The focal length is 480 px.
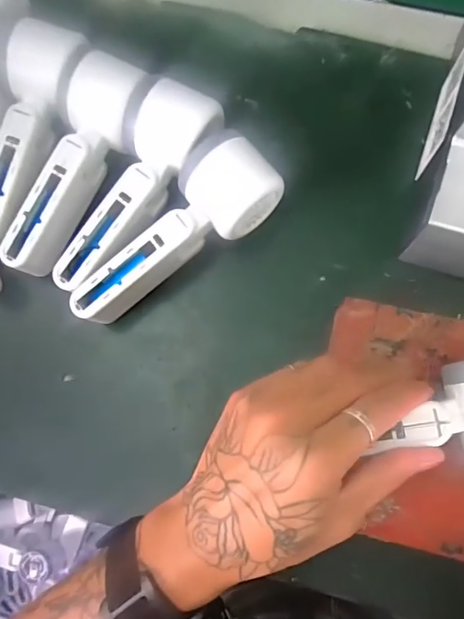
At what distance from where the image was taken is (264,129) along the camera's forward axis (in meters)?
0.375

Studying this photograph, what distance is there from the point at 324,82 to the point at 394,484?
0.294m

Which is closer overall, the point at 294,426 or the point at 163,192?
the point at 294,426

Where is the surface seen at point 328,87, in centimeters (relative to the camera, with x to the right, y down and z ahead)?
(7.3, -16.6, 36.9)

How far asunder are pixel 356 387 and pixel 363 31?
0.294 metres

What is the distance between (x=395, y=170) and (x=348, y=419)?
0.216 metres

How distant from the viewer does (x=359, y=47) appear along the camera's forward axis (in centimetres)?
38.0

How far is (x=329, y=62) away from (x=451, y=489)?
0.321 meters

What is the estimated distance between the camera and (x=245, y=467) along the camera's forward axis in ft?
0.740

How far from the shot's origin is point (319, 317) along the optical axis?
1.151 feet

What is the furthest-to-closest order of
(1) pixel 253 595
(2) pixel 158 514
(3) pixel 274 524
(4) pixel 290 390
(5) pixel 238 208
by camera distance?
(1) pixel 253 595 > (5) pixel 238 208 > (2) pixel 158 514 > (4) pixel 290 390 > (3) pixel 274 524

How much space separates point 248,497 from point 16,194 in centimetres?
27.0

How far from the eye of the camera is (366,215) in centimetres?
35.5

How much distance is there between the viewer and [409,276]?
34.9 centimetres

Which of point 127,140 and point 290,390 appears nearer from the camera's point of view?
point 290,390

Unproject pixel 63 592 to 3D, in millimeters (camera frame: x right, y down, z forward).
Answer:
(-96, 161, 263)

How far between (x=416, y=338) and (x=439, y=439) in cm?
7.5

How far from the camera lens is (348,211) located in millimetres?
356

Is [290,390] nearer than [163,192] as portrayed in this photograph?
Yes

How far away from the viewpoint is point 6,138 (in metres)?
0.351

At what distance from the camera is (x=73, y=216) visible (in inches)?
14.16

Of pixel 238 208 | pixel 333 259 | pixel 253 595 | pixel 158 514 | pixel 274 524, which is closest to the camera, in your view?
pixel 274 524

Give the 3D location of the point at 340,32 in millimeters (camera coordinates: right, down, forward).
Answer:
(85, -215, 385)
